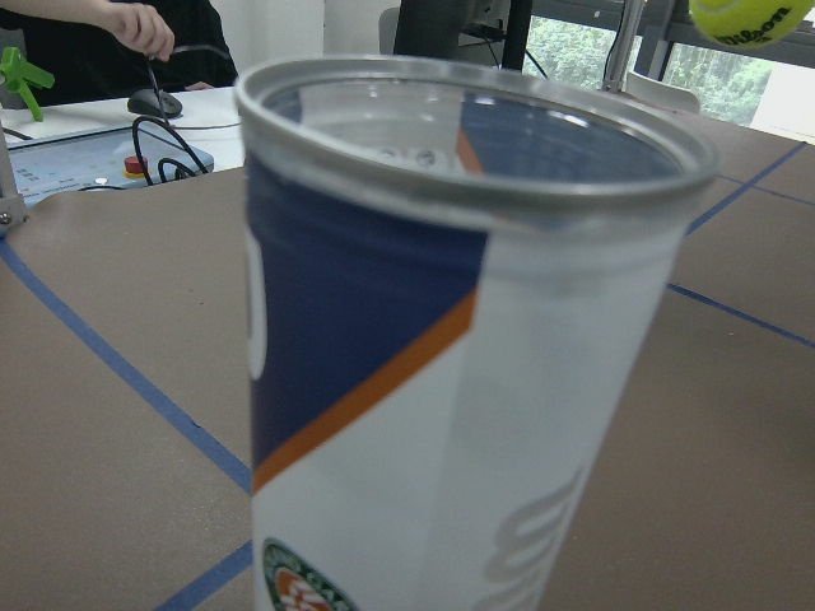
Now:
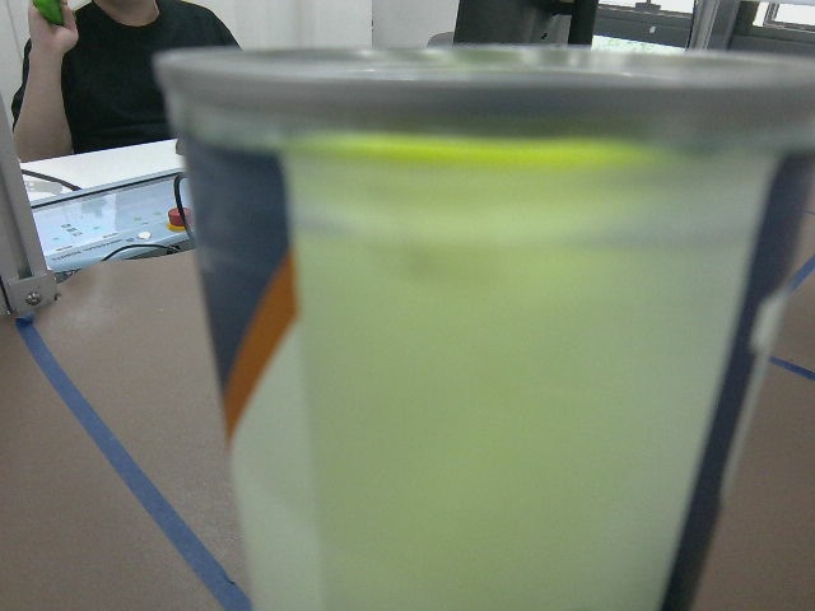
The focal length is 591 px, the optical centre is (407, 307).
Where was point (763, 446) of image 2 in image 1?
[651, 343]
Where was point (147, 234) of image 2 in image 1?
[103, 180]
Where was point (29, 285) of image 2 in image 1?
[1, 206]
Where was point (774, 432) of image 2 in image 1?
[662, 333]
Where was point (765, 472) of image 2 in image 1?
[651, 361]
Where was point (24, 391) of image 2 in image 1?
[3, 293]
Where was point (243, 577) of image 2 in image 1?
[213, 426]
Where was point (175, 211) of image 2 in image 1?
[132, 159]
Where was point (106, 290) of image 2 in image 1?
[73, 216]
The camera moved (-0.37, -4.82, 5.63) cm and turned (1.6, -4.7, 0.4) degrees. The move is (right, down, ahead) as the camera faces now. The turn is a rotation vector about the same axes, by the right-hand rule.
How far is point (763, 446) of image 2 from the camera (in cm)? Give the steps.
Same point in image 1: (651, 343)
Lens distortion: small
Without the rotation = (651, 343) rotated by (-1.6, 4.7, -0.4) degrees = (711, 359)
Shift in y = 359 - 446 = -87 px
Pixels from centre = 359 - 307 = 52 px
Depth = (focal length · move down - pixels from centre · move ahead) / shift = (591 · (-4.82) - 52 · 5.63) / (-87) = (-2848.62 - 292.76) / (-87) = -3141.38 / (-87) = 36.1 cm
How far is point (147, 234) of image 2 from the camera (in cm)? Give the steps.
Same point in image 1: (103, 180)
Lens distortion: small
Without the rotation = (103, 180) rotated by (-1.6, 4.7, -0.4) degrees = (163, 203)
Shift in y = 203 - 234 = -31 px
Pixels from centre = 203 - 307 = -104 px
Depth = (focal length · move down - pixels from centre · move ahead) / shift = (591 · (-4.82) - (-104) · 5.63) / (-31) = (-2848.62 - (-585.52)) / (-31) = -2263.1 / (-31) = 73.0 cm
